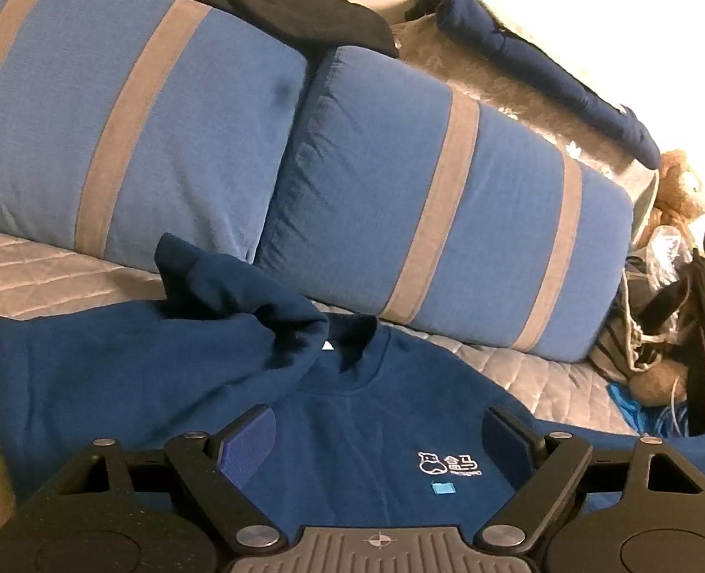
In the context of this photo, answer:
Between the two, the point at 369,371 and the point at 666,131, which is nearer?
the point at 369,371

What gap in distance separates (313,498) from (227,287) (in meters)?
0.164

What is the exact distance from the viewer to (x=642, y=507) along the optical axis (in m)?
0.054

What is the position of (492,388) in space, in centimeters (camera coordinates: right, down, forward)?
(13.6, 9.8, 37.9)

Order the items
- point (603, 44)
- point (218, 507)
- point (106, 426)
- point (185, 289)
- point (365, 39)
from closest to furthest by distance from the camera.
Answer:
point (218, 507)
point (106, 426)
point (185, 289)
point (365, 39)
point (603, 44)

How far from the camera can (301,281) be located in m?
0.448

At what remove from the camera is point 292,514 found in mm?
212

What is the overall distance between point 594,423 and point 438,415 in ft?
0.844

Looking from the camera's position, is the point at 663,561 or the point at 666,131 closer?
the point at 663,561

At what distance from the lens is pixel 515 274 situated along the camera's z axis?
497 millimetres

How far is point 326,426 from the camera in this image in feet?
0.963

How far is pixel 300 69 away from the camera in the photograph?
427 millimetres

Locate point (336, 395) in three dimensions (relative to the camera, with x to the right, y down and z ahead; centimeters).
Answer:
(-1.3, 8.8, 33.0)

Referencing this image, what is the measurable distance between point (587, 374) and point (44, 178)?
0.751 meters

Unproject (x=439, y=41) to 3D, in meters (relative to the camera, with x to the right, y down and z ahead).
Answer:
(0.115, -0.344, 0.499)

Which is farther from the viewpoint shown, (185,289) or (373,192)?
(373,192)

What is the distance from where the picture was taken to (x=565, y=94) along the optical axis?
51.3 cm

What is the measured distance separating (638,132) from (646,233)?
0.213 meters

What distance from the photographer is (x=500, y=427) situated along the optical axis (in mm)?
114

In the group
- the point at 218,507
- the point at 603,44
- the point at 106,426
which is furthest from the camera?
the point at 603,44

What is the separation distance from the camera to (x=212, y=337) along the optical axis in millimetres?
290

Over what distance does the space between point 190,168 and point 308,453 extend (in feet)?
0.915

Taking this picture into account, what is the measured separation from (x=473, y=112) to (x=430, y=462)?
397mm
